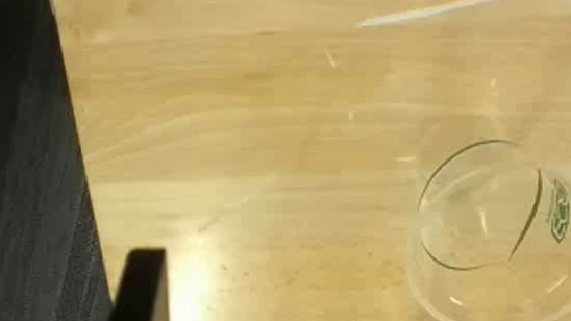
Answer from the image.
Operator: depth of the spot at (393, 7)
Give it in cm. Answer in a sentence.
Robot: From where the picture was taken, the spot at (393, 7) is about 42.5cm away.
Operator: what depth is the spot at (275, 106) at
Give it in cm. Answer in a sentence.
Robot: The estimated depth of the spot at (275, 106) from the camera is 44.6cm.
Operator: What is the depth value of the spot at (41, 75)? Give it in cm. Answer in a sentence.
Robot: The z-distance from the camera to the spot at (41, 75) is 137.5cm.
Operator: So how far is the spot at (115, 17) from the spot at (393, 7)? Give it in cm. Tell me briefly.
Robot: Straight-line distance, the spot at (115, 17) to the spot at (393, 7): 15.1cm.
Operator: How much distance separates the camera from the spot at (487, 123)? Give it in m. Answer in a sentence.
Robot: In this image, the depth of the spot at (487, 123) is roughly 0.450m.
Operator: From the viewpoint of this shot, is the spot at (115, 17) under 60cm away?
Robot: Yes.
